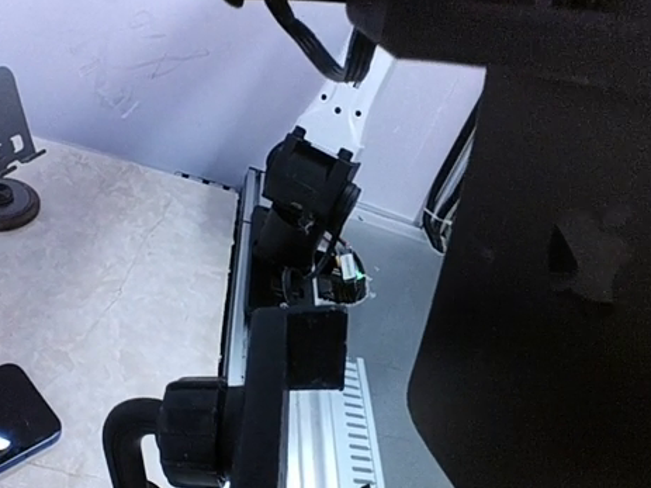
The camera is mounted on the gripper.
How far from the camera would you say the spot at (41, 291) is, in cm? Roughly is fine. approx. 37 centimeters
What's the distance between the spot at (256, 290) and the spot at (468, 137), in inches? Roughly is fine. approx. 16 inches
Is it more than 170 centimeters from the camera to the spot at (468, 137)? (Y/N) N
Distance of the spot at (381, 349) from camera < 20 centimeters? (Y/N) N
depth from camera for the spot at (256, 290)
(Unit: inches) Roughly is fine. approx. 19 inches
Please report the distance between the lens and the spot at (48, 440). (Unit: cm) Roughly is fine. approx. 27 centimeters
